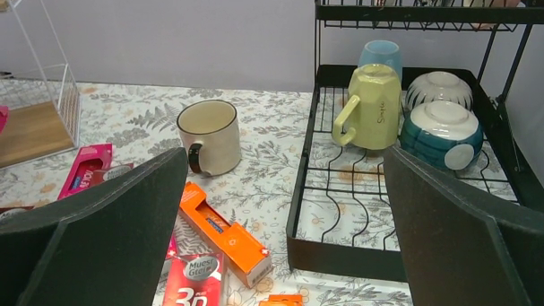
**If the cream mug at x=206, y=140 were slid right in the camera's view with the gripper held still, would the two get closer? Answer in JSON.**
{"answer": "yes"}

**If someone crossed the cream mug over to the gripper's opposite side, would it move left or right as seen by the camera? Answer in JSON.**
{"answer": "right"}

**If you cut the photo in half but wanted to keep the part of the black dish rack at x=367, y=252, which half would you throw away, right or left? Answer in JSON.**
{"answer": "left"}

